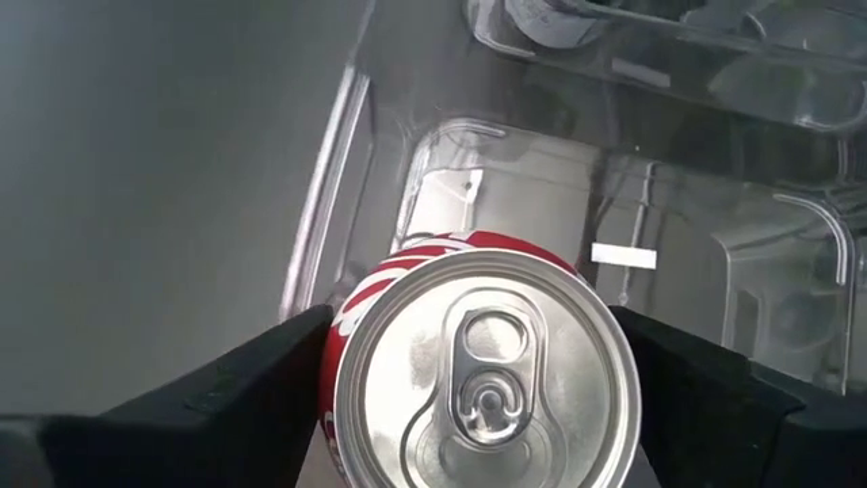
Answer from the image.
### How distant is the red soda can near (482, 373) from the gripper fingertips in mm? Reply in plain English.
Approximately 32 mm.

